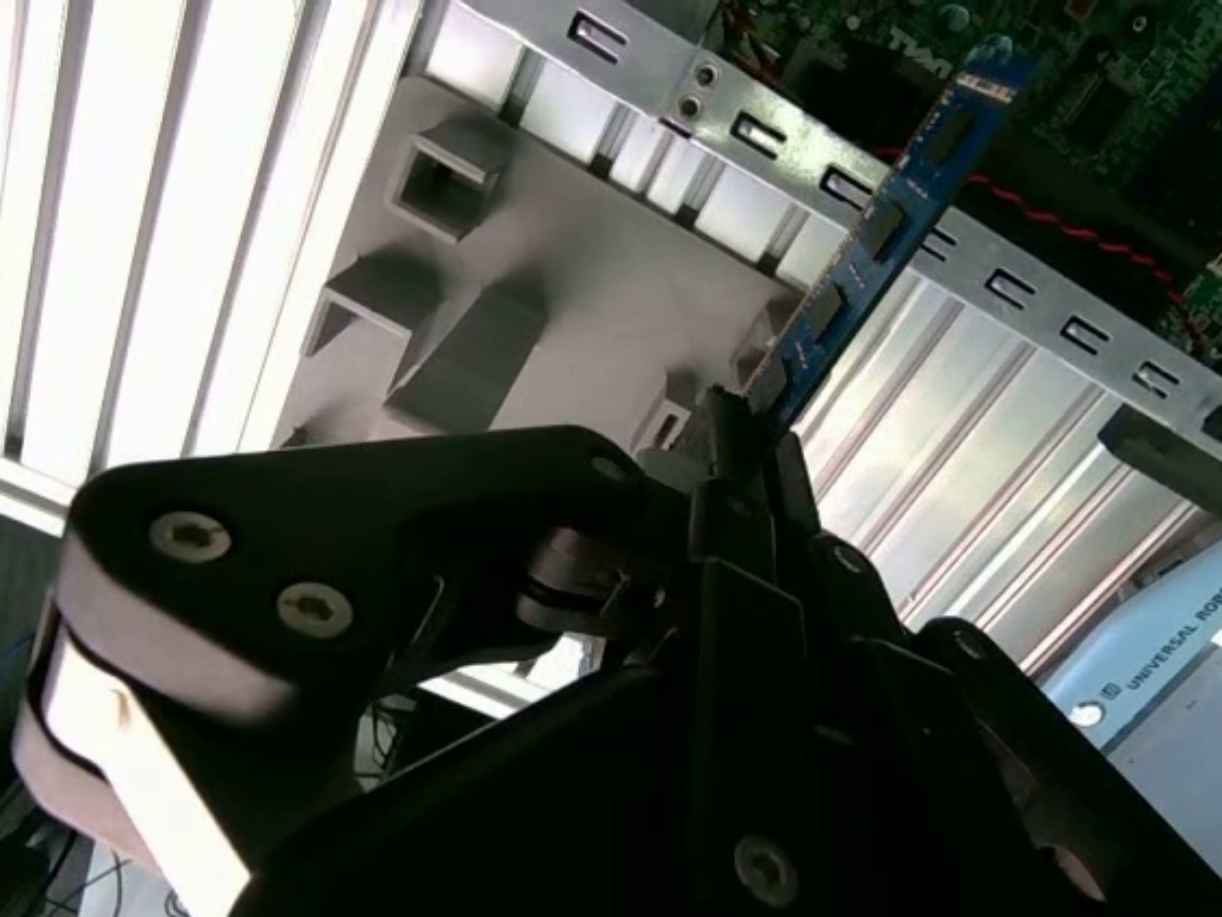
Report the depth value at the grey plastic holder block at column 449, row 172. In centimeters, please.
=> ~33.2 cm
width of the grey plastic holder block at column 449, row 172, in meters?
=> ~0.038 m
